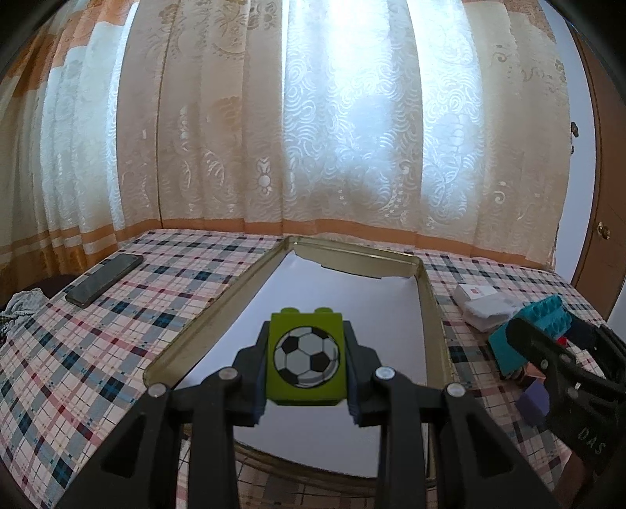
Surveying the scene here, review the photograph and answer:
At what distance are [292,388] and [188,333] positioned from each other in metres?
0.12

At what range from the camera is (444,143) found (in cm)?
36.0

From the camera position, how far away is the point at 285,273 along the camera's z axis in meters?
0.33

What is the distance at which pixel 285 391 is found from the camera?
82 millimetres

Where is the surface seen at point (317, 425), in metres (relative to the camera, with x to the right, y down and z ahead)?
(0.008, 0.112, 0.144)

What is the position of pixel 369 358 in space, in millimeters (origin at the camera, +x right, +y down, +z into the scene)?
(25, 36, 87)

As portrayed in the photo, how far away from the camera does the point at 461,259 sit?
0.44 meters

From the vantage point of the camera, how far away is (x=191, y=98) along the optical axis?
0.36 meters

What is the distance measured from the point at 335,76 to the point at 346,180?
224 millimetres

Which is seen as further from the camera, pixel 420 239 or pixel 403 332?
pixel 420 239

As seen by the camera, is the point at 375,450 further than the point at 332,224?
No

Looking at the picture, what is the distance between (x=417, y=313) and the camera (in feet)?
0.86

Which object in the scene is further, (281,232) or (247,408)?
(281,232)

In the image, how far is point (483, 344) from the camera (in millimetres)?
220

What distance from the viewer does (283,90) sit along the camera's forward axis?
34.0cm

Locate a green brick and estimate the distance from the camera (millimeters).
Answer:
(306, 358), 89 millimeters

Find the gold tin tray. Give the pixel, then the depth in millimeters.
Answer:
[219,313], 209 millimeters

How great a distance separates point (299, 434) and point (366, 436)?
0.05 meters

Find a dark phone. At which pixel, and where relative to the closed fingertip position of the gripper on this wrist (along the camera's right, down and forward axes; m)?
(104,280), offset (-0.325, -0.015, 0.153)

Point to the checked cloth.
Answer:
[78,352]

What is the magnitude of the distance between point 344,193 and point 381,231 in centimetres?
10.9
